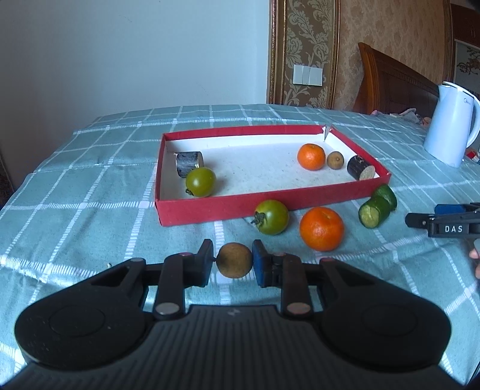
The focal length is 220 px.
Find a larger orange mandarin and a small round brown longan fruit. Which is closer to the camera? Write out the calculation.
Larger orange mandarin: pixel (322, 228), depth ≈ 18.8 cm
Small round brown longan fruit: pixel (234, 259), depth ≈ 13.6 cm
Comparison: 13.6 < 18.8
Closer: small round brown longan fruit
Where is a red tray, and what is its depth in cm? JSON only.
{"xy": [254, 163], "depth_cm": 34.1}
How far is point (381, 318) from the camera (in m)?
0.047
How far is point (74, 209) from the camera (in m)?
0.239
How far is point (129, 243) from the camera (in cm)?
20.5
